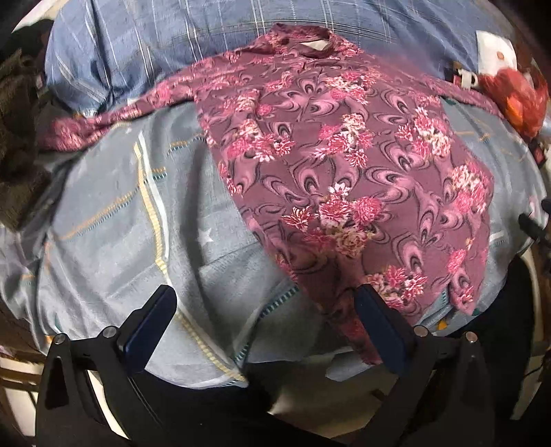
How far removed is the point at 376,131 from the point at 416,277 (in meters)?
0.138

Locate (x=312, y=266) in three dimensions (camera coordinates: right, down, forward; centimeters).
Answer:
(2.9, 2.7, 13.6)

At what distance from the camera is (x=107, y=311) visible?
5.69 inches

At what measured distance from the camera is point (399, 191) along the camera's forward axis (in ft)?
0.504

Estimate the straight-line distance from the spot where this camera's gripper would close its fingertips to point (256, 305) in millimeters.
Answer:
28

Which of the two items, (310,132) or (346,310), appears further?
(310,132)

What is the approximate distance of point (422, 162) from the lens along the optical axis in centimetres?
15.5

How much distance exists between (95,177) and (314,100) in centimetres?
30.2

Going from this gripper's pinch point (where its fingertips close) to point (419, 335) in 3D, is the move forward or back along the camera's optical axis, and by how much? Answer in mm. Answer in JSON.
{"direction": "back", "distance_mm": 72}

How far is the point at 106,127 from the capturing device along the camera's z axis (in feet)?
0.905

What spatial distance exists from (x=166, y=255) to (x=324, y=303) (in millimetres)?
123

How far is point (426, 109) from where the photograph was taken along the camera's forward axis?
162 millimetres

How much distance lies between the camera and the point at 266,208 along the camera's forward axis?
0.495ft

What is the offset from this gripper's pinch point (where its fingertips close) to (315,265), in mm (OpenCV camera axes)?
(32, -9, 4)

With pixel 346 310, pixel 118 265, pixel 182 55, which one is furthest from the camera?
pixel 182 55

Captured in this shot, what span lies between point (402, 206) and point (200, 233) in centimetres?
16.9

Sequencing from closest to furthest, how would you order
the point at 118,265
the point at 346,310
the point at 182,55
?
the point at 346,310 → the point at 118,265 → the point at 182,55

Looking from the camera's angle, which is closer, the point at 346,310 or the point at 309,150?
the point at 346,310

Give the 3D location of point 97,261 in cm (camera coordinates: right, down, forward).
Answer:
(-17.7, 3.7, 16.5)

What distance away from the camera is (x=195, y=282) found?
13.4 centimetres

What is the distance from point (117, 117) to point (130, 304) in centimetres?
31.4

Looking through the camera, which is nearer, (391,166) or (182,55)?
(391,166)

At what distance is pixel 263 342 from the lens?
0.466 feet

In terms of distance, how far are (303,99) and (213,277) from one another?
20.2 centimetres

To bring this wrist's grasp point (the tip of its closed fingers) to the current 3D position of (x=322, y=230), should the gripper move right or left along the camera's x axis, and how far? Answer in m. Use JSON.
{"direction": "right", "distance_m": 0.041}

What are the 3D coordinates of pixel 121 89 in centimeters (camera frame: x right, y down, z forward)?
(-34.7, -32.4, 33.2)

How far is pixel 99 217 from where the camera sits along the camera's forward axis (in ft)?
0.619
